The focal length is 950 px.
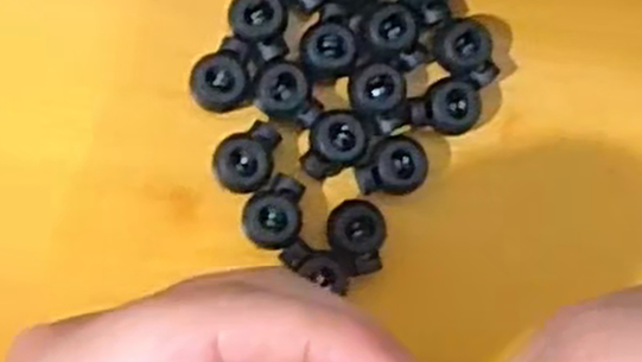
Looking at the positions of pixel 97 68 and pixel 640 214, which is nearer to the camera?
pixel 97 68

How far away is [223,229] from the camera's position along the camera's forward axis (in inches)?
11.16

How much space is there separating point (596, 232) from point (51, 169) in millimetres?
171

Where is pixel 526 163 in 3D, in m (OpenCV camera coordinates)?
(0.065, -0.006, 0.302)

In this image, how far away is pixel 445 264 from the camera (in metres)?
0.296

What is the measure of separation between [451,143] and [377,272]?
47mm

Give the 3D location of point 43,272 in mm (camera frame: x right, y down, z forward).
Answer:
(-83, 27, 284)

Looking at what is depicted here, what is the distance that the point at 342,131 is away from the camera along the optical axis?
281 millimetres

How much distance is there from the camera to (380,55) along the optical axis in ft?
0.941

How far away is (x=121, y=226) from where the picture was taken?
28.3 centimetres

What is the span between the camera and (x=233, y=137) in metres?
0.280

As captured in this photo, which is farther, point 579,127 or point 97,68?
point 579,127

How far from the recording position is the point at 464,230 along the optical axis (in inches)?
11.73

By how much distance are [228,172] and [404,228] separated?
57 millimetres

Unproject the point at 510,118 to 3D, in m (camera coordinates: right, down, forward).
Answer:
(0.060, -0.020, 0.302)

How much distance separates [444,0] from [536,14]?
3.4 centimetres

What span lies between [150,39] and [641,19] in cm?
15.8

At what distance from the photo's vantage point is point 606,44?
307mm

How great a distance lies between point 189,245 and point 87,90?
55 millimetres

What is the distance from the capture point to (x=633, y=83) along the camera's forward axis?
30.7cm
